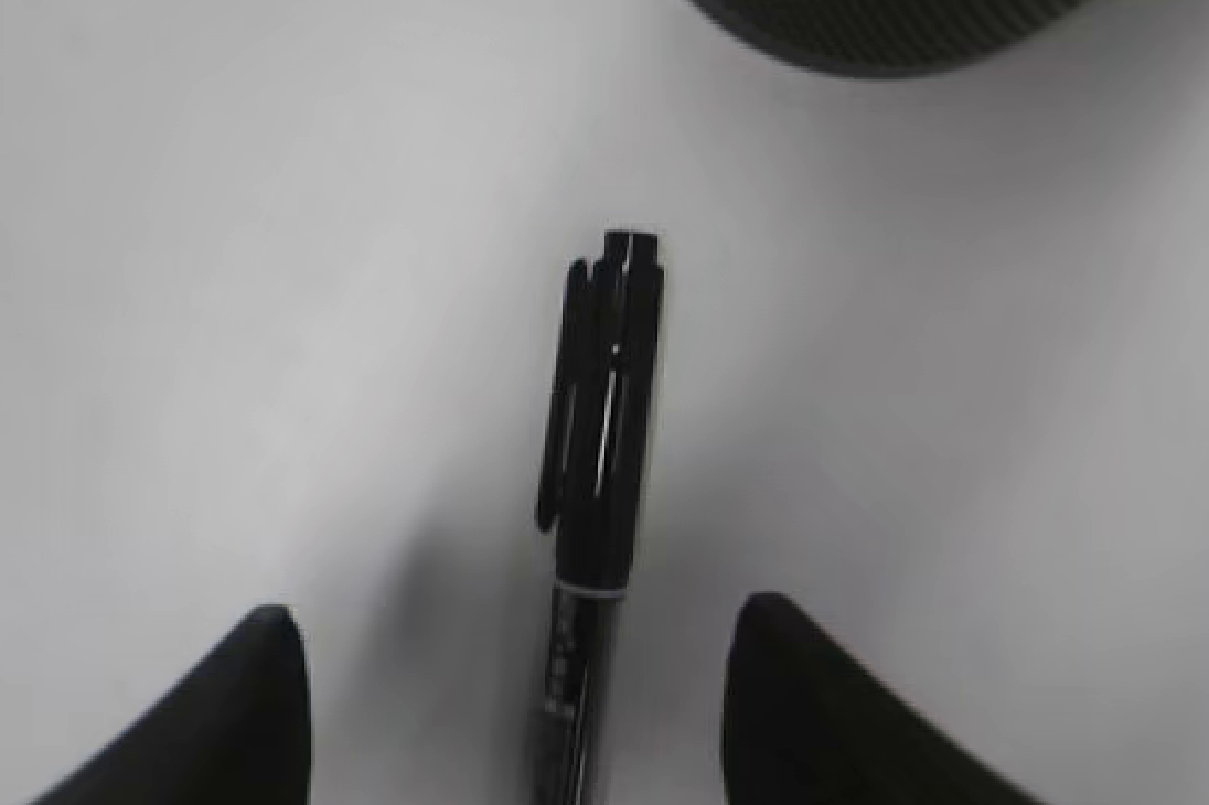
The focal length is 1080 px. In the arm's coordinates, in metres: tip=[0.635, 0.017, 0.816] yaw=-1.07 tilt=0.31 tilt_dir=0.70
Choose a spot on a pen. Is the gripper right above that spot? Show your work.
Pen: at (598, 417)
Spot straight below the gripper: (533, 595)
Gap right in the picture ~ 0.010 m
Gap up in the picture ~ 0.028 m
Picture right, in the arm's axes = (cos(yaw), sin(yaw)) = (cos(-1.07), sin(-1.07)) = (0.480, -0.877)
Picture up, in the arm's axes = (-sin(yaw), cos(yaw)) = (0.877, 0.480)
Move = gap right * picture right + gap up * picture up = 0.010 * (0.480, -0.877) + 0.028 * (0.877, 0.480) = (0.029, 0.005) m
Goal = tip + move = (0.635, 0.017) + (0.029, 0.005) = (0.664, 0.022) m
Distance to move = sqrt(0.029**2 + 0.005**2) = 0.029 m
Lined up (within 0.02 m)? 0.029 >= 0.02, so no
